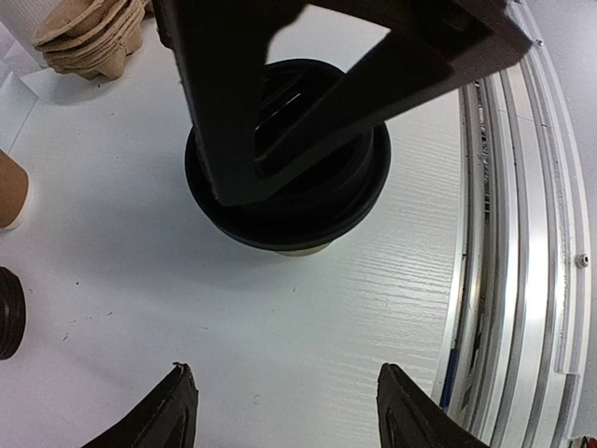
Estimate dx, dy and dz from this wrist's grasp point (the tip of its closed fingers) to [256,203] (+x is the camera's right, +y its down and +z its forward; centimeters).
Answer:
(-1.1, -5.8, 1.7)

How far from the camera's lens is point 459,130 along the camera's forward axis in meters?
0.229

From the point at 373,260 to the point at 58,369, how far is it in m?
0.263

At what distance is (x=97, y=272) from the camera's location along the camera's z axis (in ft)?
0.708

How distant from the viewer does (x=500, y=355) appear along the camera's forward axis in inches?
6.44

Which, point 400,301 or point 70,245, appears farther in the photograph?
point 70,245

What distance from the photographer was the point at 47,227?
9.21 inches

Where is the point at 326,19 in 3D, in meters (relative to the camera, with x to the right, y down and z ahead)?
(0.038, -0.204, 0.281)

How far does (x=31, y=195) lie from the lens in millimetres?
243

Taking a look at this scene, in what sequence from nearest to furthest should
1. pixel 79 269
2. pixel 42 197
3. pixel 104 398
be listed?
pixel 104 398, pixel 79 269, pixel 42 197

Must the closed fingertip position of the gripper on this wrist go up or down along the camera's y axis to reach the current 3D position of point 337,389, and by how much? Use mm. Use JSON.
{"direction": "down", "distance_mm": 54}

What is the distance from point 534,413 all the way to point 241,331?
0.707 ft

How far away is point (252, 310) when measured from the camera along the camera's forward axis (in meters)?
0.199

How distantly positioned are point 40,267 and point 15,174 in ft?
0.303

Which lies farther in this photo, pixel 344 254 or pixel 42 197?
pixel 42 197

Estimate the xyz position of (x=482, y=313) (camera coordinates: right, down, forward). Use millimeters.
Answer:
(136, 66, 189)

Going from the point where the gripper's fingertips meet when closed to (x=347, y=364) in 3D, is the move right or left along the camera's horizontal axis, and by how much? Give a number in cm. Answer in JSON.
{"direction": "right", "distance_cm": 3.7}

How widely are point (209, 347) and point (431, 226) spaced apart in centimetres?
17.1

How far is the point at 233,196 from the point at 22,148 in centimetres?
35.5

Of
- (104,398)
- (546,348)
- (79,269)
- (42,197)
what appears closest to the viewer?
(546,348)

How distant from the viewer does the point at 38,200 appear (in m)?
0.245

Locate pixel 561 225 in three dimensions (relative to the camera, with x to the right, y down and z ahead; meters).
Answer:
(0.210, 0.005, 0.183)

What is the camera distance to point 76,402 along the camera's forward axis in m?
0.183

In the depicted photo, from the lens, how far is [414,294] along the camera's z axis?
0.634 feet

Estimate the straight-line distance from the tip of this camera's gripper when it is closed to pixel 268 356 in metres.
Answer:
0.102

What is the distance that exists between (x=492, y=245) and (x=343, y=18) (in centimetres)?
25.7

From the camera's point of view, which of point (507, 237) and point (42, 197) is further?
point (42, 197)
